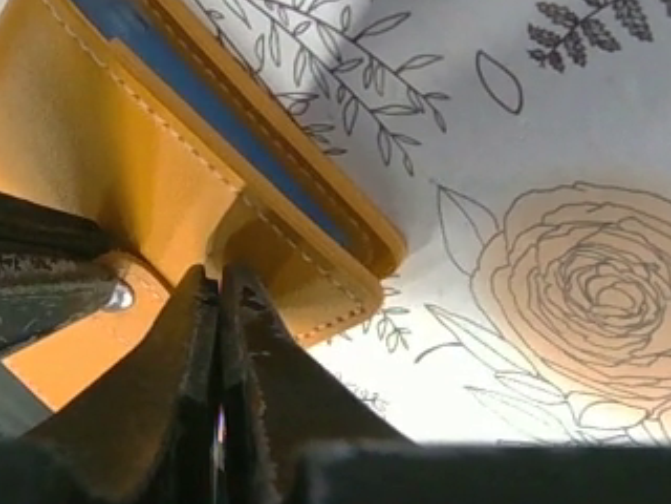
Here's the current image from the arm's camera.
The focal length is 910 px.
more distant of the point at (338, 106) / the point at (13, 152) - the point at (13, 152)
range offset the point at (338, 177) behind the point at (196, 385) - 5 centimetres
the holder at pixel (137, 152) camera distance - 14 centimetres
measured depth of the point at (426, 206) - 14 centimetres
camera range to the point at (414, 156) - 13 centimetres
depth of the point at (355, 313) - 14 centimetres
